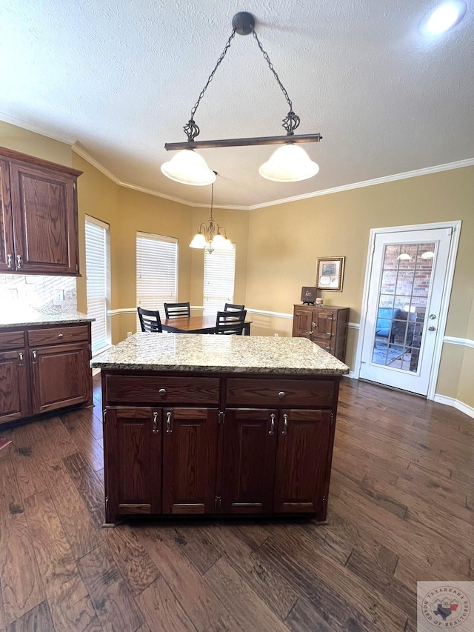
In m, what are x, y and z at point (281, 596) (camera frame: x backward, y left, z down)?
(-1.21, -0.20, 1.29)

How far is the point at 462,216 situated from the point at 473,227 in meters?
0.17

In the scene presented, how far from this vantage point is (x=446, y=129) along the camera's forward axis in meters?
2.40

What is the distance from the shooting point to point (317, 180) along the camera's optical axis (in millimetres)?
3766

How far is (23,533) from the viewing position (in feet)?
4.75

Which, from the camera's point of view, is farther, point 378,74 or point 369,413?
point 369,413

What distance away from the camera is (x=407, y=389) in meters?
3.58

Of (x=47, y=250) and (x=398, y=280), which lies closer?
(x=47, y=250)

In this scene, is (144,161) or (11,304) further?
(144,161)

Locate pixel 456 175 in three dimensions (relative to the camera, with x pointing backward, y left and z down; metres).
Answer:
(-3.06, -2.55, -1.64)

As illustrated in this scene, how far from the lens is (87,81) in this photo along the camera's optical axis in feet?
6.64

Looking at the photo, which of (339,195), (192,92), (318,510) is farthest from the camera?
(339,195)

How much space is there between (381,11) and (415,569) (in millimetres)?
2938

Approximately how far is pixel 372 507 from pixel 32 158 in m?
3.93

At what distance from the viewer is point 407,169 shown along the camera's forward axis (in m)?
3.28

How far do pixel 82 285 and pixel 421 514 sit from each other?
3843mm

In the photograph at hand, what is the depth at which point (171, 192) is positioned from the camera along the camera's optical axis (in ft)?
15.0

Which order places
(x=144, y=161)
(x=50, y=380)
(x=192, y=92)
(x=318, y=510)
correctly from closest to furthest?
(x=318, y=510) → (x=192, y=92) → (x=50, y=380) → (x=144, y=161)

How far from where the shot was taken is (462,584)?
1.28 meters

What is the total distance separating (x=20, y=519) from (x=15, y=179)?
8.70 ft

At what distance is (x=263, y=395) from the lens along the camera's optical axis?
144 cm

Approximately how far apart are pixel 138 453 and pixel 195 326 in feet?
6.49

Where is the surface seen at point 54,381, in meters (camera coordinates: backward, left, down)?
(-2.60, 1.80, 0.65)
